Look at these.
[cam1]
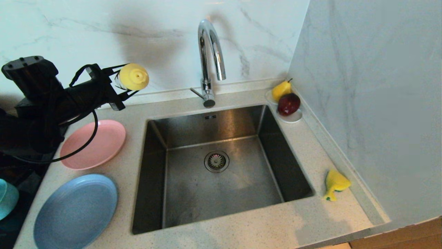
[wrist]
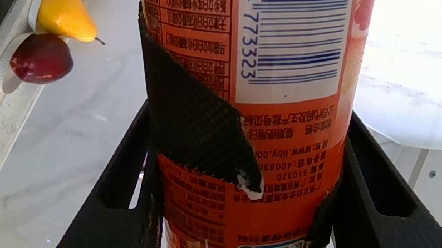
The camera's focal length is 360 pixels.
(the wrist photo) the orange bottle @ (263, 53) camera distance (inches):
3
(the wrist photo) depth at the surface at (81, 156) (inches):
25
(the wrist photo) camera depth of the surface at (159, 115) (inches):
4
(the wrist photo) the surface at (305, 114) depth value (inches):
3
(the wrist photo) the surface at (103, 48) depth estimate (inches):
25
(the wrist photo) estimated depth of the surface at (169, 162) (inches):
4
